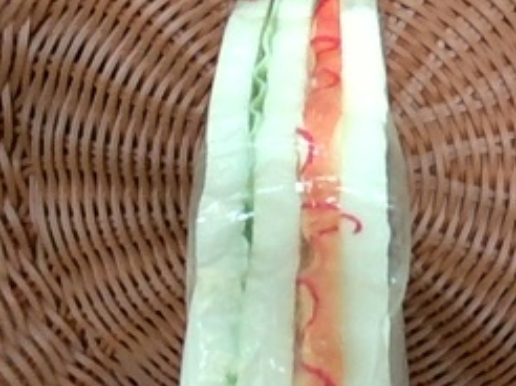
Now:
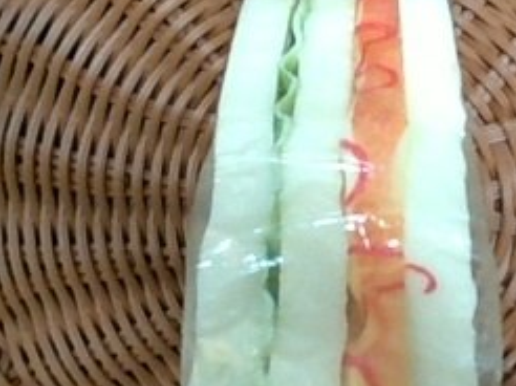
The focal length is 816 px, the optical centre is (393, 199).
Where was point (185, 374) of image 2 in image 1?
[189, 294]
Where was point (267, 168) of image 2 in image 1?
[244, 151]
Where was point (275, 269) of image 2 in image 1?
[249, 220]
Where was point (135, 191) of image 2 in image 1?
[155, 172]
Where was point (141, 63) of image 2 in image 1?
[154, 73]
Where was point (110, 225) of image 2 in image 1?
[137, 198]
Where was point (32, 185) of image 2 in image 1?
[76, 170]
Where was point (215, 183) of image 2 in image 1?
[207, 163]
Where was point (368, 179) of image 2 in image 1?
[314, 155]
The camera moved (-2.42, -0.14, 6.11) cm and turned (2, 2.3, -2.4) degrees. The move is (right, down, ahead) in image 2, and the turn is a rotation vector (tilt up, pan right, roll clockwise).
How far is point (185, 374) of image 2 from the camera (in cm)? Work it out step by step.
In image 1: (189, 294)
Lens distortion: small
With the camera's turn undone = (189, 294) rotated by (-2, -2.3, 2.4) degrees = (148, 315)
Disparity in y = 315 − 374 = -59 px
Pixels from centre = 315 − 199 = 116 px
Depth = (focal length × move down − pixels from centre × move ahead) / disparity = (816 × (-0.14) − 116 × 6.11) / (-59) = (-114.24 − 708.76) / (-59) = -823 / (-59) = 13.9 cm
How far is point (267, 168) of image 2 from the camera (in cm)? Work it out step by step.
In image 1: (244, 151)
Lens distortion: small
With the camera's turn undone = (244, 151) rotated by (-2, -2.3, 2.4) degrees = (212, 172)
Disparity in x = 212 − 267 = -55 px
Pixels from centre = 212 − 393 = -181 px
Depth = (focal length × move right − pixels from centre × move ahead) / disparity = (816 × (-2.42) − (-181) × 6.11) / (-55) = (-1974.72 − (-1105.91)) / (-55) = -868.81 / (-55) = 15.8 cm
